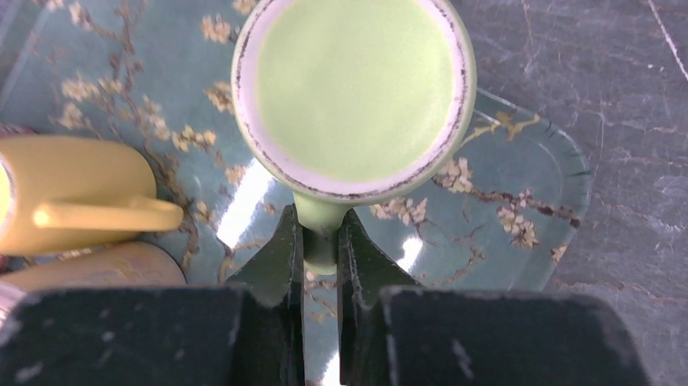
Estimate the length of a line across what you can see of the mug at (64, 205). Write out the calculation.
Actual size ~ 7.0 cm
Edges: (64, 136), (64, 249)
Size in pixels = 249 - 136 = 113 px
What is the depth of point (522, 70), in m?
0.27
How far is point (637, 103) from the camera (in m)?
0.26
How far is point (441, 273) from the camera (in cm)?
26.8
